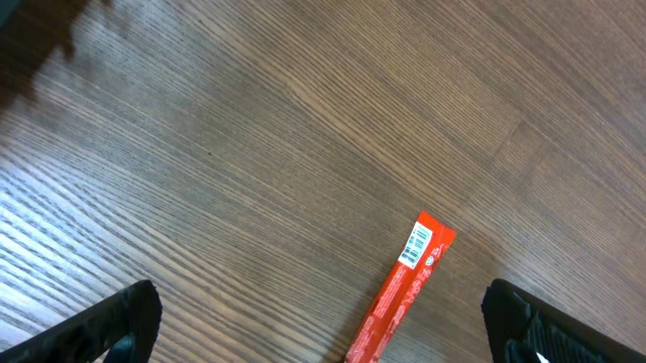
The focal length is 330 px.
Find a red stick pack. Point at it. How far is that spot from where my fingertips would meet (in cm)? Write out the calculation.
Where the fingertips would meet: pixel (321, 298), depth ≈ 9.5 cm
Red stick pack: pixel (431, 237), depth ≈ 25.2 cm
Forward = object depth - fingertip depth = 25.2 - 9.5 = 15.7 cm
Right of the fingertips ≈ 8.3 cm
Down from the fingertips ≈ 0.9 cm
Distance = sqrt(forward^2 + right^2 + down^2) = sqrt(15.7^2 + 8.3^2 + 0.9^2) = 17.8 cm
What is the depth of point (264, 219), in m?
0.228
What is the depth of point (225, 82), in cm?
21.2
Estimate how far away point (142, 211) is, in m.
0.211
